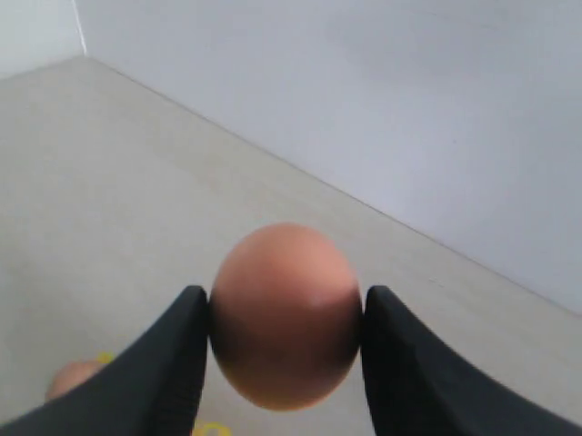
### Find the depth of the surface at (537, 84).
0.326 m.

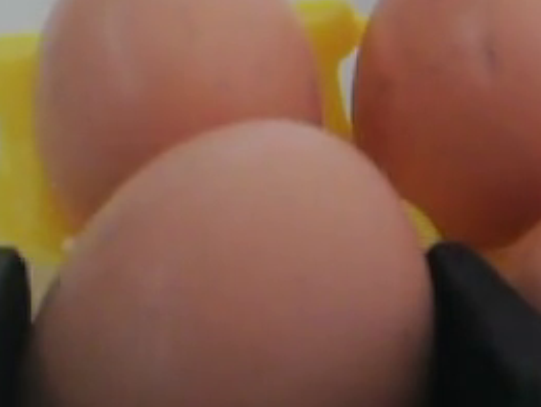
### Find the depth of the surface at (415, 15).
0.144 m.

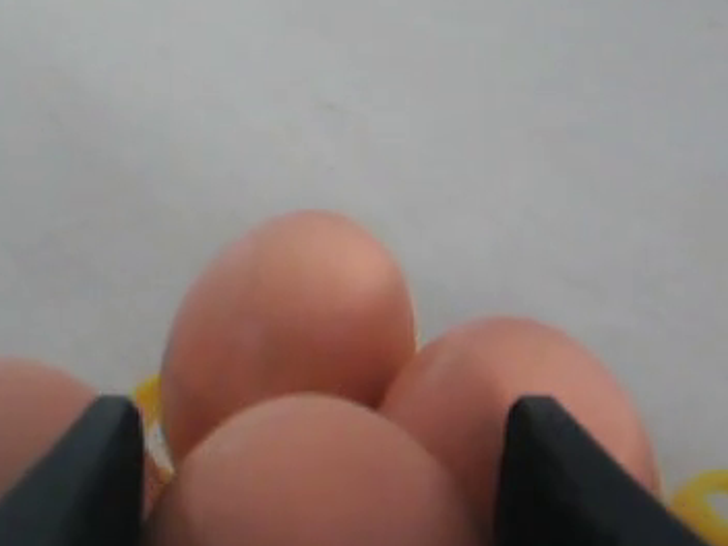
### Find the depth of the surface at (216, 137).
0.320 m.

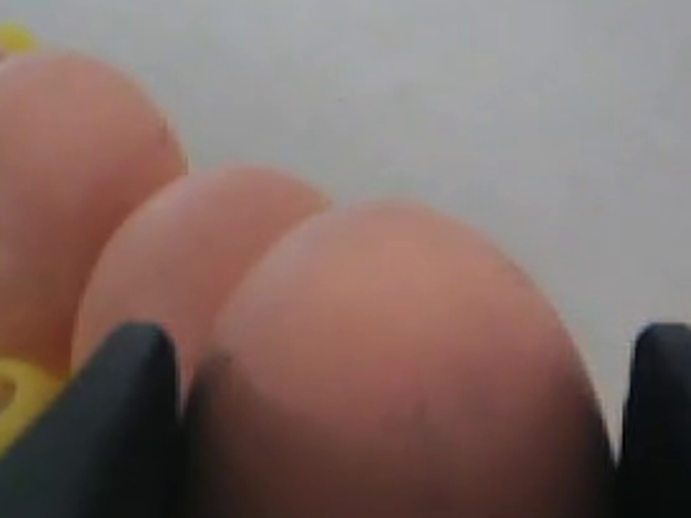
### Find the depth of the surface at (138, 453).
0.105 m.

